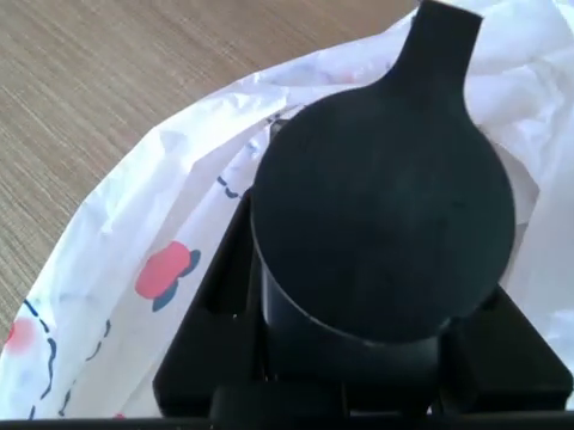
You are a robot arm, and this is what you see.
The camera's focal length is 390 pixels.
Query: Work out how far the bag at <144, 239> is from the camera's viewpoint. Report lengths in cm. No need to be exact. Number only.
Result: 16
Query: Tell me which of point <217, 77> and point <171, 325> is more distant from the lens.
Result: point <217, 77>
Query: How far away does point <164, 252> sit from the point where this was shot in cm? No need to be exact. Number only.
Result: 17
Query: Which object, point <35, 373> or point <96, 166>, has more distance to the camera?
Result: point <96, 166>
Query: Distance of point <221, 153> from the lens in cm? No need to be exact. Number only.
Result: 17
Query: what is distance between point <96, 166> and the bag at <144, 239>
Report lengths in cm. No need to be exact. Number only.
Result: 9
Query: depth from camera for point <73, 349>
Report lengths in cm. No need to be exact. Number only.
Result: 15
